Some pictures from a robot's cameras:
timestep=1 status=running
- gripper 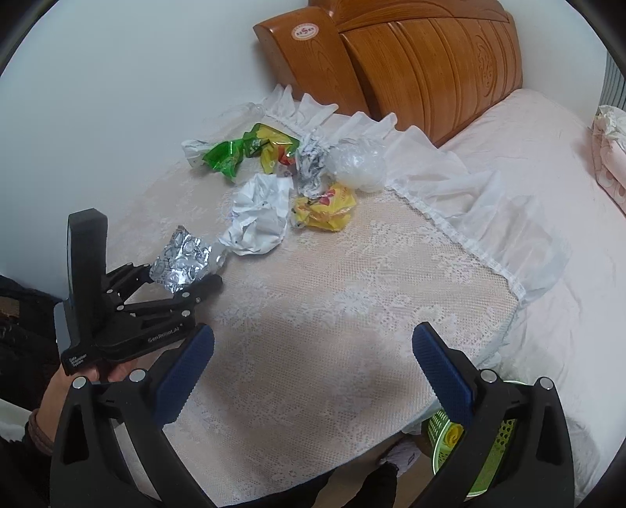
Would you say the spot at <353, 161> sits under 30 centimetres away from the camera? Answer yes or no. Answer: yes
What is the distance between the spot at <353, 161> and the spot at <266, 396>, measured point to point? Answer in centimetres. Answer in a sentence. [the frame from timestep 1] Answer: The spot at <266, 396> lies at a distance from the spot at <353, 161> of about 22 centimetres.
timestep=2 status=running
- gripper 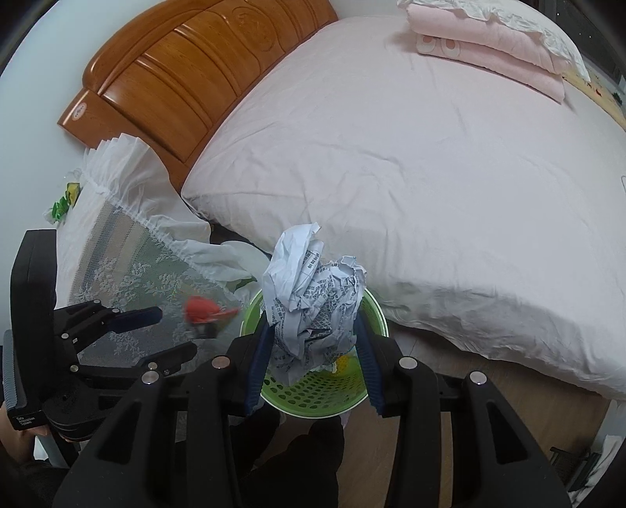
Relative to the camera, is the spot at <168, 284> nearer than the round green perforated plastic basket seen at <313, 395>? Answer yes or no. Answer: yes
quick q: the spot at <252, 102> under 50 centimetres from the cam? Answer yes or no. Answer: no
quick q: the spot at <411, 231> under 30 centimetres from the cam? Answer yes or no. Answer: no
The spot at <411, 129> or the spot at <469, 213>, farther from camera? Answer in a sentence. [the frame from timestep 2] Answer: Comparing the spot at <411, 129> with the spot at <469, 213>, the object at greater depth is the spot at <411, 129>.
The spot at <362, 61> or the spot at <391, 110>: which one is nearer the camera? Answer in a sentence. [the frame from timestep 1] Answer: Comparing how far the spot at <362, 61> and the spot at <391, 110> are from the camera, the nearer is the spot at <362, 61>.
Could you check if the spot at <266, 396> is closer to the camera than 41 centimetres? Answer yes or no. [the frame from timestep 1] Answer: yes
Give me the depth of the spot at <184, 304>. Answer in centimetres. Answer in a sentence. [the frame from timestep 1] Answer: Looking through the camera, the spot at <184, 304> is about 18 centimetres away.
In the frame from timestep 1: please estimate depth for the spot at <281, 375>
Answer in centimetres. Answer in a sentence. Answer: The spot at <281, 375> appears at a camera distance of 18 centimetres.
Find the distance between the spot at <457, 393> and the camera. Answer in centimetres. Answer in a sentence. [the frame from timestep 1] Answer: The photo places the spot at <457, 393> at a depth of 6 centimetres.
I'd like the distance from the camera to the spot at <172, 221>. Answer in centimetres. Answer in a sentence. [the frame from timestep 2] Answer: From the lens, the spot at <172, 221> is about 32 centimetres away.
